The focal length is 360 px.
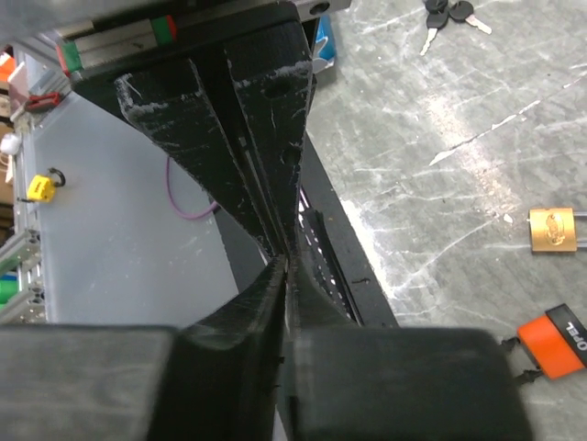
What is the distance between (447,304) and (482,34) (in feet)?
0.92

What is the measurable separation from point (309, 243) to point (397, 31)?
269mm

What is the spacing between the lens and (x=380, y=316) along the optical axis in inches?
14.10

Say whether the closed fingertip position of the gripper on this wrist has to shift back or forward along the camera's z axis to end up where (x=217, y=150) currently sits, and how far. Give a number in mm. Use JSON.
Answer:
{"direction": "back", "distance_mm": 34}

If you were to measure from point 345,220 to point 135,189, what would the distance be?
36.1cm

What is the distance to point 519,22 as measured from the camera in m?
0.36

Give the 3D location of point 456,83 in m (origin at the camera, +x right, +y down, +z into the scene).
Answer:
(0.163, -0.142, 0.375)

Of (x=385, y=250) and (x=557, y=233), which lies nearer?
(x=557, y=233)

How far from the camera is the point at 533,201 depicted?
12.53 inches

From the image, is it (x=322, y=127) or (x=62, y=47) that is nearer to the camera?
(x=62, y=47)

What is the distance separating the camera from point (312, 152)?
43.9cm

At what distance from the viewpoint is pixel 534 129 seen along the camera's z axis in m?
0.33

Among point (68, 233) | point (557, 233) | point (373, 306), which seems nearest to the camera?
point (557, 233)

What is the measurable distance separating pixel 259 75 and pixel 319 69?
1.222ft

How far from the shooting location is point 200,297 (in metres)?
0.46

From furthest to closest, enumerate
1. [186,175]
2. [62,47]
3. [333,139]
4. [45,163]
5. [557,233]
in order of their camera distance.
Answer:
1. [45,163]
2. [186,175]
3. [333,139]
4. [557,233]
5. [62,47]

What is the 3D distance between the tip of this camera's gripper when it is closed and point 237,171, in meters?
0.04

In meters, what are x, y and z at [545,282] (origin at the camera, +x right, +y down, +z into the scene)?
(0.206, 0.054, 0.301)

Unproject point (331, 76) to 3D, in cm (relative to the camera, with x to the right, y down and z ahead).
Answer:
(3.9, -17.7, 45.1)

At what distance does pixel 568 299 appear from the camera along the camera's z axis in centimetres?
29.1

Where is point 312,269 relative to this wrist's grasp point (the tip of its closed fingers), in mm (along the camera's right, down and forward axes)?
(19, 38, 254)

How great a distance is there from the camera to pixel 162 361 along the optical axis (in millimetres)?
32

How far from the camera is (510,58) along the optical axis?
0.35m

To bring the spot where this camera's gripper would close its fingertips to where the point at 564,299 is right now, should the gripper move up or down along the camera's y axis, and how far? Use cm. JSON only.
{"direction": "down", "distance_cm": 4.8}

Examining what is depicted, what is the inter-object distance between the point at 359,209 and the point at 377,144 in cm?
7.6

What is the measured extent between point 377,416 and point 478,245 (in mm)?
341

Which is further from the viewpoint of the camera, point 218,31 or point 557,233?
point 557,233
